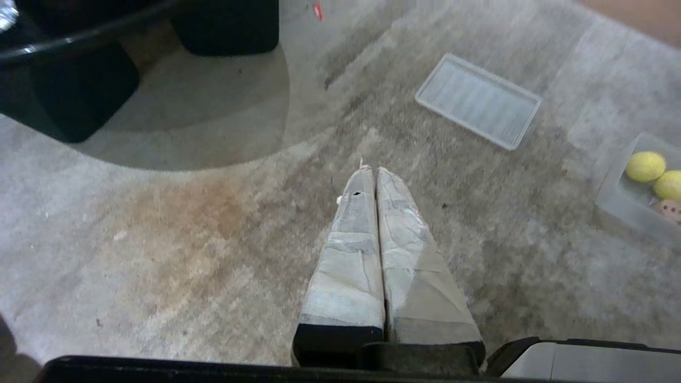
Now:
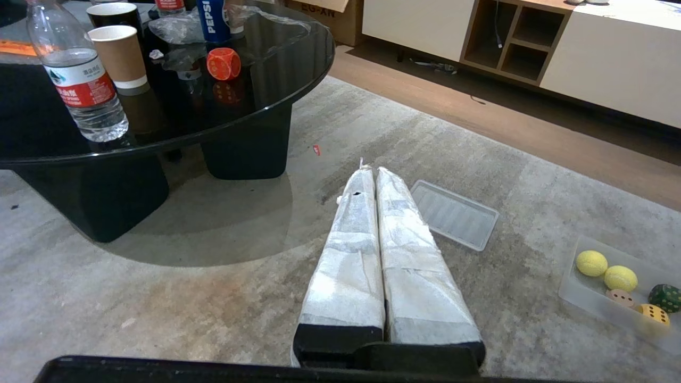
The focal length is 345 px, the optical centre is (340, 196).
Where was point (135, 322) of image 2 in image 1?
[127, 234]
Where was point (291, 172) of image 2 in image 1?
[287, 45]
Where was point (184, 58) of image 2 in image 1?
out of view
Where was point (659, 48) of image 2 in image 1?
out of view
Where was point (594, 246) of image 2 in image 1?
[654, 146]
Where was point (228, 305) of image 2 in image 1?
[224, 215]
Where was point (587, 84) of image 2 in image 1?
out of view
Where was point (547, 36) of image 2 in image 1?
out of view
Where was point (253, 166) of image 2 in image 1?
[237, 39]
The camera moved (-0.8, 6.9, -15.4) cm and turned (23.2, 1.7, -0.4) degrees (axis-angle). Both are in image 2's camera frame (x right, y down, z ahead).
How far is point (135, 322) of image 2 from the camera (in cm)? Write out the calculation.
Same point in image 1: (127, 234)
Lens distortion: small
Corrected for the turn = (127, 234) rotated by (-23.2, -1.7, 0.4) degrees = (80, 392)
Parallax in y = 392 - 322 = 70 px
Pixels from centre = 392 - 196 = 196 px
Depth = (focal length * move down - pixels from centre * move ahead) / parallax = (345 * 6.9 - 196 * (-15.4)) / 70 = (2380.5 - (-3018.4)) / 70 = 5398.9 / 70 = 77.1 cm
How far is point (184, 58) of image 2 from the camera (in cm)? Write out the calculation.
Same point in image 1: out of view, so can't triangulate
Estimated depth ~ 77.9 cm
